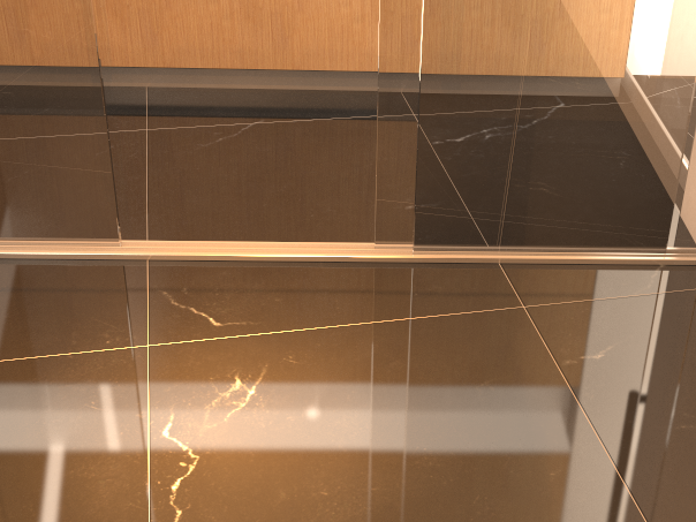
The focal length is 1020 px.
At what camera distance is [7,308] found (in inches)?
110

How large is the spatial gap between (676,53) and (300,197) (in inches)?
50.3

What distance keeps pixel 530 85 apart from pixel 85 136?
1.22 meters

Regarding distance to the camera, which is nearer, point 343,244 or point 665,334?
point 665,334

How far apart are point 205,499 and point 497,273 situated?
3.73ft

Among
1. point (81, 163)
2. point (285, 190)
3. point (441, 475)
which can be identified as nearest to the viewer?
point (441, 475)

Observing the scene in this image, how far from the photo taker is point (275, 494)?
219 cm

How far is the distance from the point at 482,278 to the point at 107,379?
1.06m

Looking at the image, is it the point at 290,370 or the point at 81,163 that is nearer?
the point at 290,370

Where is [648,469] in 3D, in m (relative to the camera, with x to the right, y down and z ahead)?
(0.66, 0.46, 2.25)

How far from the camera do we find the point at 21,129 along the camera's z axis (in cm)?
282

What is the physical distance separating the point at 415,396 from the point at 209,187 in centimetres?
124

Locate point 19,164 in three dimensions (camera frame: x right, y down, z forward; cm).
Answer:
(-91, -27, 288)

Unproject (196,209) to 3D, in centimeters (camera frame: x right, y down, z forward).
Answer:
(-48, -16, 325)

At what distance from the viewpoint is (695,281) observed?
290 centimetres

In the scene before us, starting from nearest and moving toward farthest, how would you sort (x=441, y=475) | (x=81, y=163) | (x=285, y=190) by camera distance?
(x=441, y=475)
(x=81, y=163)
(x=285, y=190)

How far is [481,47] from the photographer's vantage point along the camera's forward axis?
2644 mm

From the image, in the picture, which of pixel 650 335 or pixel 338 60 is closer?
pixel 650 335

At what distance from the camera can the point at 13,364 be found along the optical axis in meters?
2.58

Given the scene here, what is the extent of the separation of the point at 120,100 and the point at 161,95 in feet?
0.53

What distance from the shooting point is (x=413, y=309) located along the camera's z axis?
2.78 meters

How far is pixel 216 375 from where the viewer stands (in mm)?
2537

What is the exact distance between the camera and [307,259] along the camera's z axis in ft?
9.78
